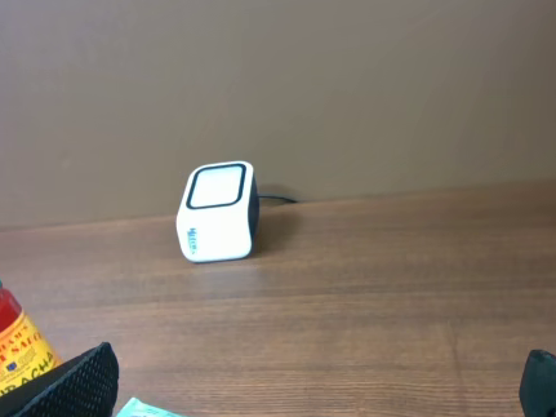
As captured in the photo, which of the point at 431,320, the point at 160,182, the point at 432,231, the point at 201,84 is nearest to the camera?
the point at 431,320

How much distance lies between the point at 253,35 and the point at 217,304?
346 mm

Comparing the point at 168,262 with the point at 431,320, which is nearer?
the point at 431,320

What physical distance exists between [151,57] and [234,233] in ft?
0.907

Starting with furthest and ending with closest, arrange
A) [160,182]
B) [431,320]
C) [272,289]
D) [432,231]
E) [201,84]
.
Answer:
[160,182]
[201,84]
[432,231]
[272,289]
[431,320]

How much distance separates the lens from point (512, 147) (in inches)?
21.93

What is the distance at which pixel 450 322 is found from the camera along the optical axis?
1.154 feet

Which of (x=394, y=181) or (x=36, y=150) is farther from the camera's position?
(x=36, y=150)

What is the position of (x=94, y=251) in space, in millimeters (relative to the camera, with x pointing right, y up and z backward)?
(-260, -61, -625)

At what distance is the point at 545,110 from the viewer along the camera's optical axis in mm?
529

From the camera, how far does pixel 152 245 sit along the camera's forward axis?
0.603m

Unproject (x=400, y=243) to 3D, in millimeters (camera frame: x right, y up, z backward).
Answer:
(147, -42, -487)

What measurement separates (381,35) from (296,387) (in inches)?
16.98

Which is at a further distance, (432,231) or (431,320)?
(432,231)

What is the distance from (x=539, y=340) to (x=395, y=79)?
1.203 feet

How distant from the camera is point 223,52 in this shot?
57.1cm

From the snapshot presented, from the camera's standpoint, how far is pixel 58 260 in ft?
2.033

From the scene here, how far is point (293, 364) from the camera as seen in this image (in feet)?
1.137

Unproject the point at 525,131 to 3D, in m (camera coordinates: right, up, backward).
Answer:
(0.341, 0.107, -0.545)

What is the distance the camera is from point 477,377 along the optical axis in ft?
0.966

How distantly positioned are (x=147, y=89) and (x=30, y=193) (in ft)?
0.931

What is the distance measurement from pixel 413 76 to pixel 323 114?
13.1 centimetres

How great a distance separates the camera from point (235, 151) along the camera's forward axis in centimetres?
63.1
